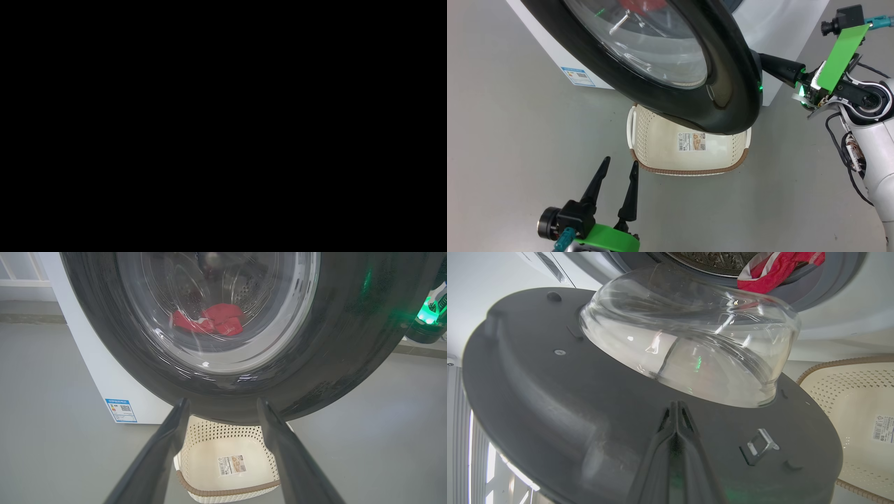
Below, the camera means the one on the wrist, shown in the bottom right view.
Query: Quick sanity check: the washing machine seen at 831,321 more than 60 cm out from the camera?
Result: no
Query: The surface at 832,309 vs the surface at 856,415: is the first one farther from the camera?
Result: no
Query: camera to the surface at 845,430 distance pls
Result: approximately 33.9 cm
